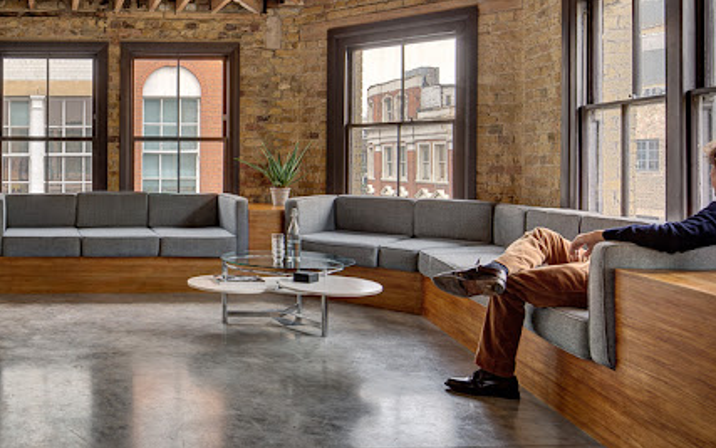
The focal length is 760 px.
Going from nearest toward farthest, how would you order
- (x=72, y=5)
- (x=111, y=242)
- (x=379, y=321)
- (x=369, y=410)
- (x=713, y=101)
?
1. (x=369, y=410)
2. (x=713, y=101)
3. (x=379, y=321)
4. (x=111, y=242)
5. (x=72, y=5)

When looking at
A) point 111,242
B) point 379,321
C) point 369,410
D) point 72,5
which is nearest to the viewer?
point 369,410

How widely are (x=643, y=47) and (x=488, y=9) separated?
185cm

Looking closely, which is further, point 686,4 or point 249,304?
point 249,304

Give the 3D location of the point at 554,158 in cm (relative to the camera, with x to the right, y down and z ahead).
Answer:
(147, -49, 564)

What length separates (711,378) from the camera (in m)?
2.36

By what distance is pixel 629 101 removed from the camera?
4.82 m

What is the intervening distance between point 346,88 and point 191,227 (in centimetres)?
197

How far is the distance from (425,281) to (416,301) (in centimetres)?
18

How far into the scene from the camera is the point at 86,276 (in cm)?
646

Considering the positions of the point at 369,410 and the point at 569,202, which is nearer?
the point at 369,410

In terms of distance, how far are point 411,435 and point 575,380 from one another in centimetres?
75

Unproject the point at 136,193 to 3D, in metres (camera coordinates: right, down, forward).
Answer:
(-2.07, -0.29, 7.22)

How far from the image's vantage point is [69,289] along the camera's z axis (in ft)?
21.2

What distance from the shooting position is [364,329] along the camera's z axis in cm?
509

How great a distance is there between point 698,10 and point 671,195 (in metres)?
1.05

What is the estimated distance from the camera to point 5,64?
25.8 feet

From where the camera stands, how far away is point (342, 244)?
19.5 feet

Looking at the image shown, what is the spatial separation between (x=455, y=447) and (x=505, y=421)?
390mm

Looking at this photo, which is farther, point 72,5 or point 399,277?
point 72,5

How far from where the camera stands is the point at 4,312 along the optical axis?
564 centimetres

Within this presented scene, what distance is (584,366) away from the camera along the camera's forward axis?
3180mm

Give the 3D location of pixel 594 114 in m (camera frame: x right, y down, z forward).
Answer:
(1.66, -0.77, 5.29)
